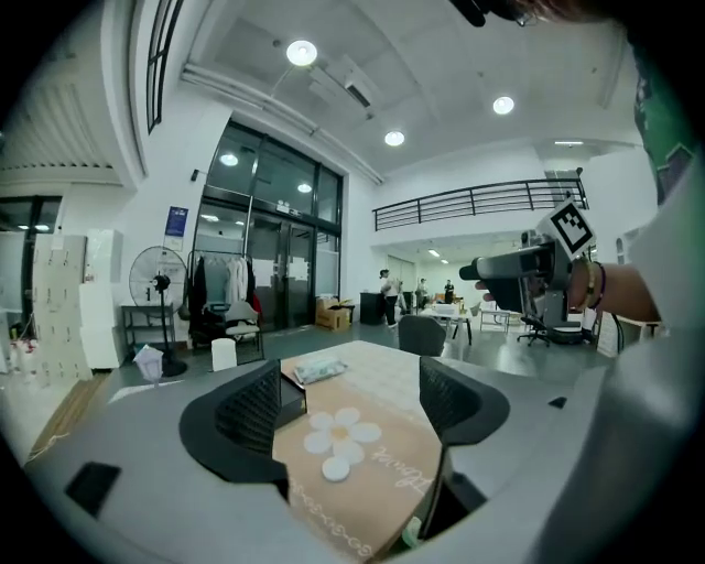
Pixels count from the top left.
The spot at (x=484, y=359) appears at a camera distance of 212 cm.
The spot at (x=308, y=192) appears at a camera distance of 416 cm.
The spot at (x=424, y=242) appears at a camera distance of 506 cm.
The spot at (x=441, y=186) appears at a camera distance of 435 cm.
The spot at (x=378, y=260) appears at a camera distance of 602 cm.
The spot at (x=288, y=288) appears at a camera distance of 371 cm.
